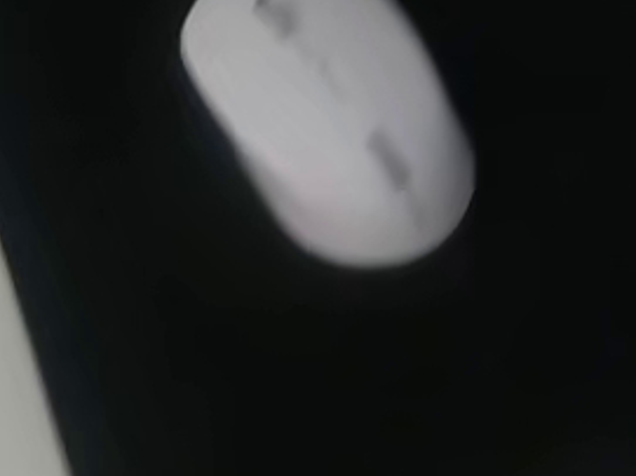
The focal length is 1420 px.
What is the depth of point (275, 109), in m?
0.411
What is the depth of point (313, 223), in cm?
41.9
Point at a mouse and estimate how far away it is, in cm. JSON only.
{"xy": [308, 64], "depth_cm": 40.9}
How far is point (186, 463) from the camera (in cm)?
42.5
